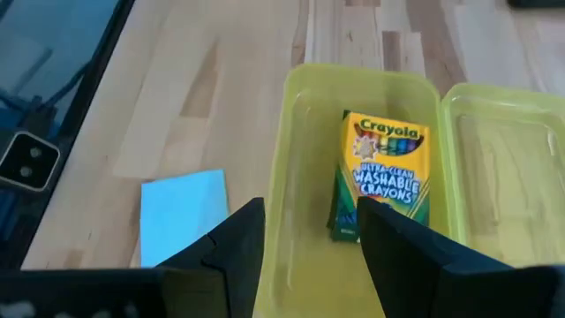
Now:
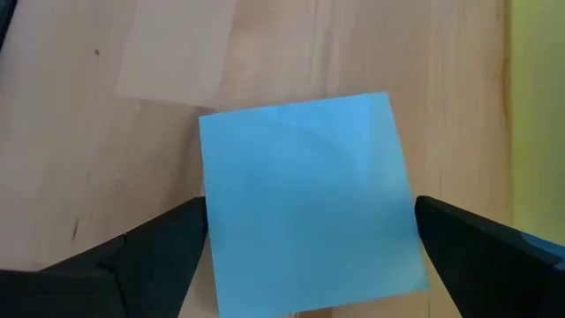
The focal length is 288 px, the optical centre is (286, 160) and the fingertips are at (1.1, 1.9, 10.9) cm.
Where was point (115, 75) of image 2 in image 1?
[113, 167]
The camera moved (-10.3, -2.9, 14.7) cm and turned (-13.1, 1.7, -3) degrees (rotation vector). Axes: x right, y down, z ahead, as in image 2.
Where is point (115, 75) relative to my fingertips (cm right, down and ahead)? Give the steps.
In image 1: (113, 167)
Lens distortion: small, but the shift is too small to rely on once the turn is undone
Depth by eye ~ 12.0 cm
Right of the camera = (x - centre x) * depth / focal length = (115 - 286) * 12.0 / 288 = -7.1 cm
Down from the camera = (y - centre y) * depth / focal length = (75 - 160) * 12.0 / 288 = -3.5 cm
From the fingertips = (right, down, depth) - fingertips = (-7.1, -3.5, 12.0) - (1.1, 1.9, 10.9) = (-8.2, -5.4, 1.1) cm
Would closing now pinch that exact spot? no
